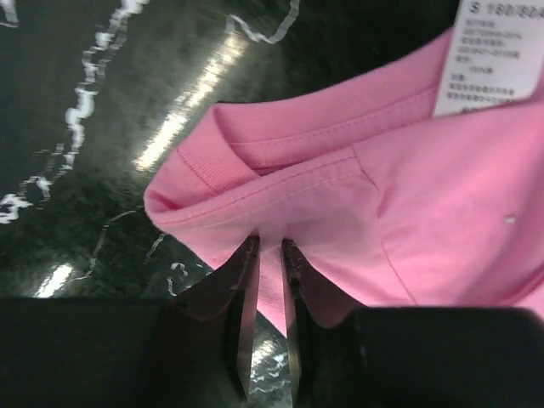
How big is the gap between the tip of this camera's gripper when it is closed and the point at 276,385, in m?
0.097

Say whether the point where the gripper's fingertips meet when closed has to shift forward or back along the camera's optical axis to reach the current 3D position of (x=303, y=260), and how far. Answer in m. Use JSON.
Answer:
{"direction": "back", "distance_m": 0.033}

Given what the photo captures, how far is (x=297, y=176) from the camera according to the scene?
13.3 cm

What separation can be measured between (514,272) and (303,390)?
0.407ft

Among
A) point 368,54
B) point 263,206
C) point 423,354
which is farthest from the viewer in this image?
point 263,206

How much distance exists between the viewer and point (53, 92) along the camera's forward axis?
0.131m

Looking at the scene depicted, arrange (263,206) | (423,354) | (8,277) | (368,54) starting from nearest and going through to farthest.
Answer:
(423,354) → (368,54) → (263,206) → (8,277)

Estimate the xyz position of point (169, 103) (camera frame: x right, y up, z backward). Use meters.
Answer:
(-0.041, 0.041, -0.130)

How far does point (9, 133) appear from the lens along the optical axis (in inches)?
5.49

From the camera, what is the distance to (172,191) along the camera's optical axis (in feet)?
0.469

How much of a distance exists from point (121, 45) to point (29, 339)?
0.120 metres

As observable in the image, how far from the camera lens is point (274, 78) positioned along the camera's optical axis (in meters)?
0.123

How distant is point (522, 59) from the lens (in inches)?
4.39

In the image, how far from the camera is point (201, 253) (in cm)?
15.4

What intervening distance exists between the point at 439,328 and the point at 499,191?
0.125 metres

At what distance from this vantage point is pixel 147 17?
0.117 m

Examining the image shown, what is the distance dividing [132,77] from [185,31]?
2.8 centimetres

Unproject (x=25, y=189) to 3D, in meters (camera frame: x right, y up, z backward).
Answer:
(-0.114, 0.008, -0.151)

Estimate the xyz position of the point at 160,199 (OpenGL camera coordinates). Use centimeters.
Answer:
(-4.9, 0.3, -14.5)

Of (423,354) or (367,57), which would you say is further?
(367,57)

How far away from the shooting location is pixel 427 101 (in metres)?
0.119

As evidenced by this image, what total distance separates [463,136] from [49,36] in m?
0.159

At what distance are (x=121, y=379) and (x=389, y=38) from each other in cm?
12.5

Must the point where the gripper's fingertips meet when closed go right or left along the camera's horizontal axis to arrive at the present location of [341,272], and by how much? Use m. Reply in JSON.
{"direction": "right", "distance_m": 0.034}

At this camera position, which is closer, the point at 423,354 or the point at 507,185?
the point at 423,354

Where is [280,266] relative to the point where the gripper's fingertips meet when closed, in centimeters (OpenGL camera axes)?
(0.5, -0.8, -0.6)
